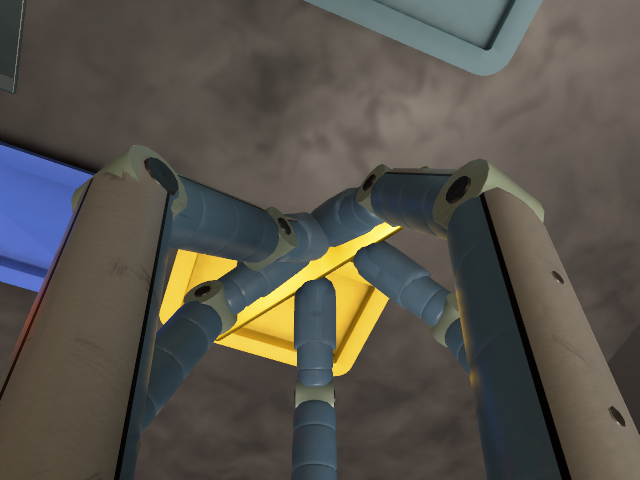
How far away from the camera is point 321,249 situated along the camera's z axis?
15.7cm

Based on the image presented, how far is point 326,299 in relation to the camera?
0.174 metres

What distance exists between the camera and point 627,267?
1.223 feet

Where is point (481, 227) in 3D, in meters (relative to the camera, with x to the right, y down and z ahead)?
(0.024, -0.002, 0.076)

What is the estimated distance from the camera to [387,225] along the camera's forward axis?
167 mm

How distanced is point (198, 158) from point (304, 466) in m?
0.229

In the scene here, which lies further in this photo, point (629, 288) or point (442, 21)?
point (629, 288)

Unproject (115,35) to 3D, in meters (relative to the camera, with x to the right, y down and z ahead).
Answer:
(-0.119, -0.119, 0.292)

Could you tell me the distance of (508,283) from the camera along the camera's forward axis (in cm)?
6.4

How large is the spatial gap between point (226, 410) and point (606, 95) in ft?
1.217

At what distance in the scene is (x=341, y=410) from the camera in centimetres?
43.6

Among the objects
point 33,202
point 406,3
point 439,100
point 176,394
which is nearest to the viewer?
point 406,3

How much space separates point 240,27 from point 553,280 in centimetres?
27.1

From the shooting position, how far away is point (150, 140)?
32.2 centimetres

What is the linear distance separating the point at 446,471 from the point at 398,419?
8.6 cm

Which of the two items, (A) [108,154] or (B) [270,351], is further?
(B) [270,351]

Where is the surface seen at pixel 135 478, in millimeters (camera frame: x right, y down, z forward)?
(-173, 224, 472)

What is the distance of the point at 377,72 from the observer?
0.999ft

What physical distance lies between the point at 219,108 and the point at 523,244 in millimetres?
273

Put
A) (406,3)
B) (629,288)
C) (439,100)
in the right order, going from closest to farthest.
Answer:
1. (406,3)
2. (439,100)
3. (629,288)

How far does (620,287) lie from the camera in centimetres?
38.1

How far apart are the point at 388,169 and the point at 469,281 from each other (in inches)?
2.65

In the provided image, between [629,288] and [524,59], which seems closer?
[524,59]
